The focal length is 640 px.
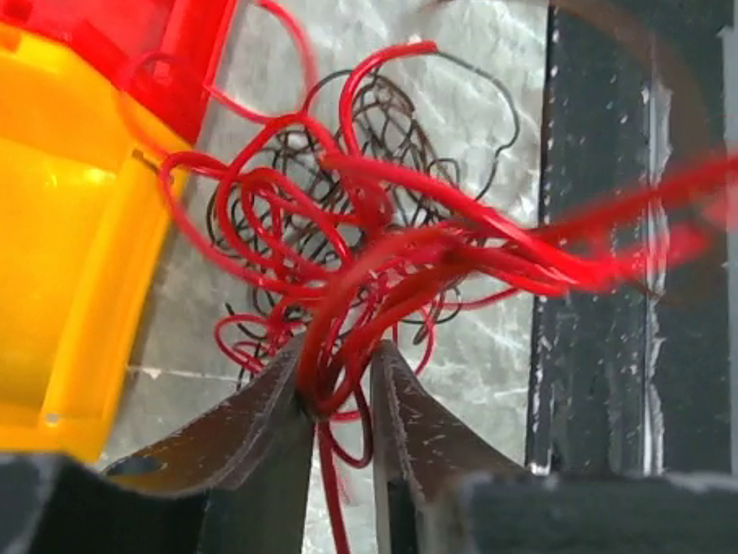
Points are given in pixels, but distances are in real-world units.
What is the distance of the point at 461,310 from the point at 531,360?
4.3cm

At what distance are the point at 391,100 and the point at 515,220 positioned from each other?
0.085 metres

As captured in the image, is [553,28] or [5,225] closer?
[5,225]

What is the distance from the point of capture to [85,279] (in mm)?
211

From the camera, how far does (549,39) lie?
0.342m

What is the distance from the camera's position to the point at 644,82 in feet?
1.161

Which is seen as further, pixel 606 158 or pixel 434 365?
pixel 606 158

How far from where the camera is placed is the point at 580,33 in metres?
0.347

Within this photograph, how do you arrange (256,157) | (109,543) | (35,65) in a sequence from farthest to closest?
(256,157) → (35,65) → (109,543)

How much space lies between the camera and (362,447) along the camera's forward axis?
27.3 cm

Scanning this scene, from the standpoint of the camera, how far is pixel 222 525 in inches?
2.38

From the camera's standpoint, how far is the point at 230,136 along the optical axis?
279 mm

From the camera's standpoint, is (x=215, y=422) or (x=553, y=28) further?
(x=553, y=28)

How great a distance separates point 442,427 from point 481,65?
27.1 centimetres

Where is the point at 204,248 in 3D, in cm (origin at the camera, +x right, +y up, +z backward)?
(-6.8, 1.2, -26.4)

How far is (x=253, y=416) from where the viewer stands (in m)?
0.096

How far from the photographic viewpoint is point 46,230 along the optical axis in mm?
248

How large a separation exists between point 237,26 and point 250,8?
11 mm

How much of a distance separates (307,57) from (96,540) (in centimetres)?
28.2

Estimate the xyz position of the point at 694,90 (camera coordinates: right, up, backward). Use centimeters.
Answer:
(18.7, 10.7, -36.3)

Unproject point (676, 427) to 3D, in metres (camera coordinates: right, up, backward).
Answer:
(0.157, -0.077, -0.322)

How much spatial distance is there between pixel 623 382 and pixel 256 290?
7.37 inches

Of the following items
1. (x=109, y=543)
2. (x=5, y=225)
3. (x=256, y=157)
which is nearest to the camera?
(x=109, y=543)
